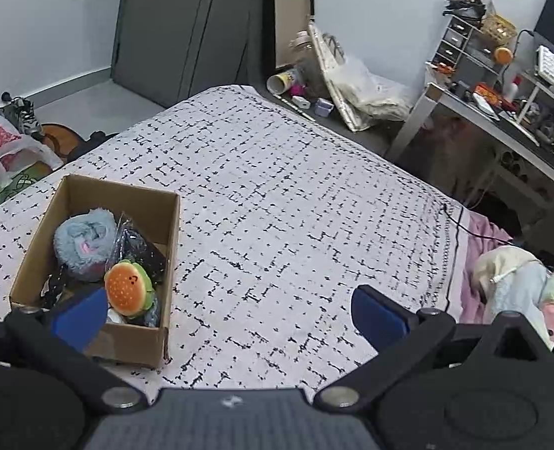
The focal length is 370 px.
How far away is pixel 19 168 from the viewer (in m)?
1.034

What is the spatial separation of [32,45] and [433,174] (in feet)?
5.301

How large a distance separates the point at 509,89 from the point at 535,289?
78.0cm

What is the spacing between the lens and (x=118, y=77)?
1.708 meters

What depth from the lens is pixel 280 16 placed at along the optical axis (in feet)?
3.219

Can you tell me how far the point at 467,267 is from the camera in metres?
0.701

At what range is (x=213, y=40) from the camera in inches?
55.78

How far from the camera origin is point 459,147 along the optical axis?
3.605 feet

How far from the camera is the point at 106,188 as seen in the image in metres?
0.434

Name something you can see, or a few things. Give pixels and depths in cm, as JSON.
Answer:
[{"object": "burger plush", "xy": [127, 283], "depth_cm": 35.7}, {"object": "bed", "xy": [285, 190], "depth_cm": 68.2}, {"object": "cardboard box", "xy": [34, 251], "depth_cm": 33.2}, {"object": "blue fluffy toy", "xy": [84, 238], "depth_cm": 39.1}]

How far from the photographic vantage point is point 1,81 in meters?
1.101

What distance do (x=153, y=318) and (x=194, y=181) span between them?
308mm

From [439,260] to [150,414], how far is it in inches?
27.58

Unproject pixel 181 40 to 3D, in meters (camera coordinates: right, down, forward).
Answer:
(-0.409, -0.815, 1.469)

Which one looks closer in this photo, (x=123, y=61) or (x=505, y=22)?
(x=505, y=22)

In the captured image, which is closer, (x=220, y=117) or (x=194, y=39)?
(x=220, y=117)

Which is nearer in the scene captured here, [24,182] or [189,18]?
[24,182]

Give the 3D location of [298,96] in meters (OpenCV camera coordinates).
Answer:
(0.070, -0.383, 1.078)
